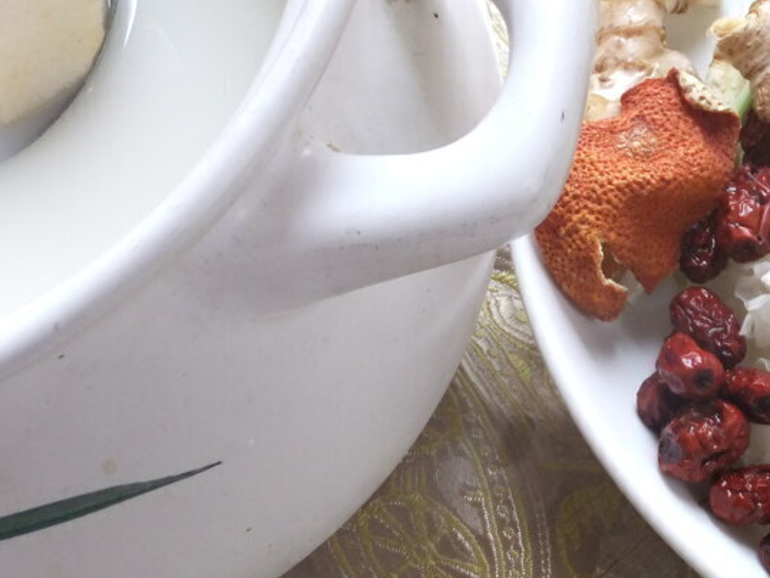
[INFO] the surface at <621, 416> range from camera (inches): 12.9
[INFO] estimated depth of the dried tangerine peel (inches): 13.3
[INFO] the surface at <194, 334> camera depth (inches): 8.5
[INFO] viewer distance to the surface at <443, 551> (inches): 12.7
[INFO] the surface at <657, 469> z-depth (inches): 12.6
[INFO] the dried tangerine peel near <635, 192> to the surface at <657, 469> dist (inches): 2.3
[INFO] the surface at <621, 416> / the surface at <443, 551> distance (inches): 1.8
